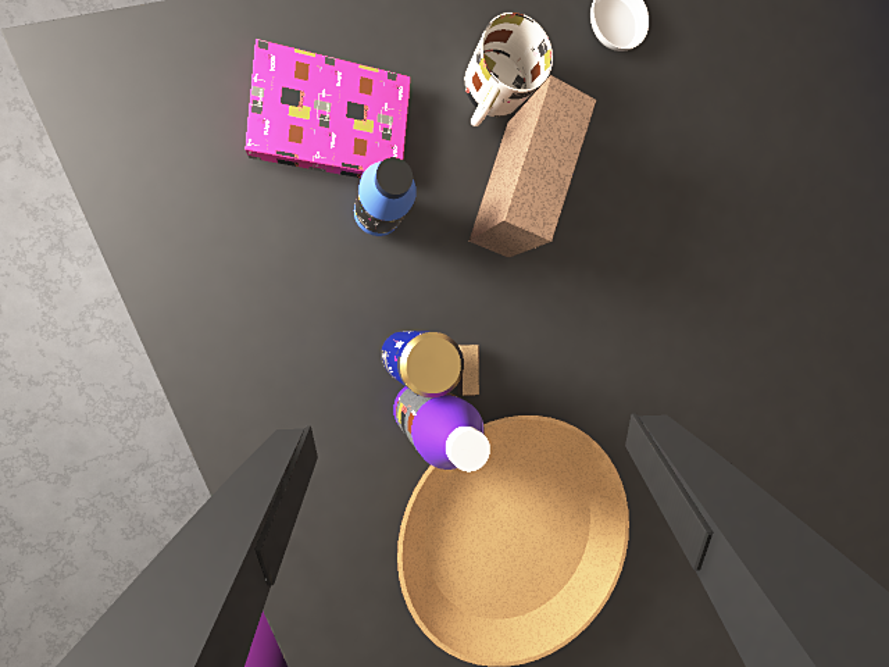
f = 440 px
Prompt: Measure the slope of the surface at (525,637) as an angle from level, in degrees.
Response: Roughly 40°.

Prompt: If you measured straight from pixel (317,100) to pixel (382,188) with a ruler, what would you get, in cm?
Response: Roughly 15 cm.

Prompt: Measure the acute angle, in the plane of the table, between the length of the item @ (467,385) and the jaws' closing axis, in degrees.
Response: Roughly 88°.

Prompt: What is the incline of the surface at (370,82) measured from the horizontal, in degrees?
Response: Roughly 0°.

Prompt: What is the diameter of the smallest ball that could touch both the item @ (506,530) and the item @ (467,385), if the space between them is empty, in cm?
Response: Roughly 3 cm.

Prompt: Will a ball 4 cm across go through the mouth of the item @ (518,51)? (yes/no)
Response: Yes.

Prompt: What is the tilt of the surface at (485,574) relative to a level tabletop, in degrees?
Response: Roughly 0°.

